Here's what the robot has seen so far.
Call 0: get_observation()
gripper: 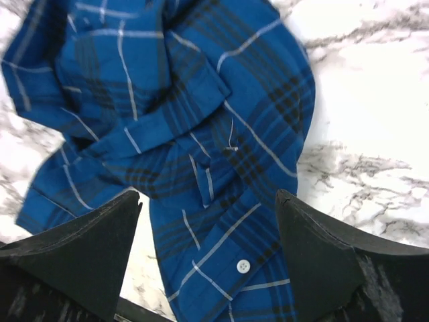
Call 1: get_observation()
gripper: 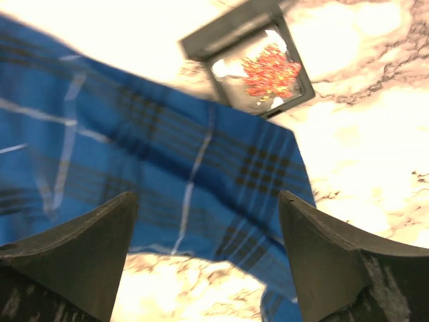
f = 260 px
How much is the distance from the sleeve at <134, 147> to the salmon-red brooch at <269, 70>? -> 129 mm
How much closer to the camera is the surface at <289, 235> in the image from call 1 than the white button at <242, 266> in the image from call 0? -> 122 mm
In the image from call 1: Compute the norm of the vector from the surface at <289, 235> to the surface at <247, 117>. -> 113 mm
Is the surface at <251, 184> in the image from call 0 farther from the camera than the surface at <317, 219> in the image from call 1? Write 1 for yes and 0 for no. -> 1
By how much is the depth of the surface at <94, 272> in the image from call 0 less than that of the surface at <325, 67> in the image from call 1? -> 114 mm
